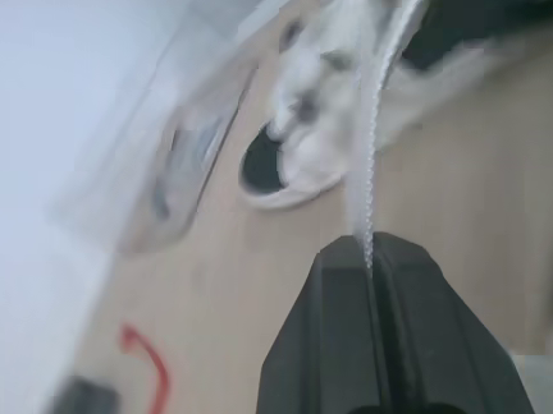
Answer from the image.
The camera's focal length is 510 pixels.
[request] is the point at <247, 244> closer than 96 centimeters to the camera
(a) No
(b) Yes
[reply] (b)
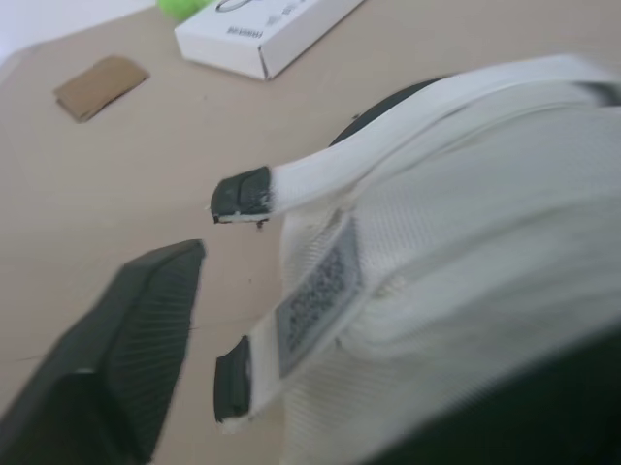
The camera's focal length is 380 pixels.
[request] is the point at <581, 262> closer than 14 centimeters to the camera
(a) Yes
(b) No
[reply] (a)
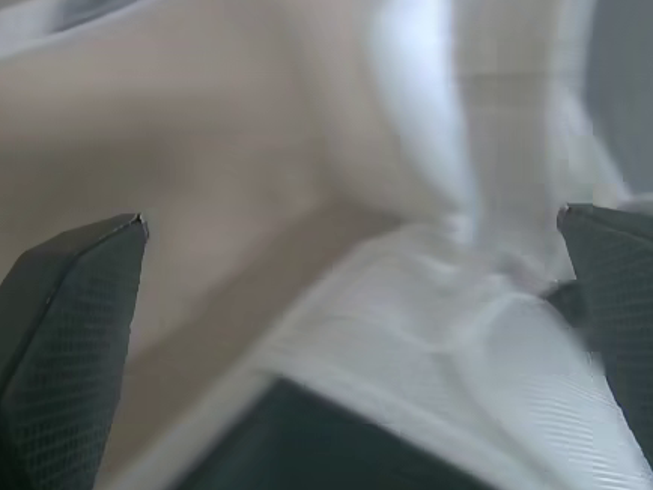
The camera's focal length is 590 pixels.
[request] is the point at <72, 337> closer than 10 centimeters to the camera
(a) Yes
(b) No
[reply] (a)
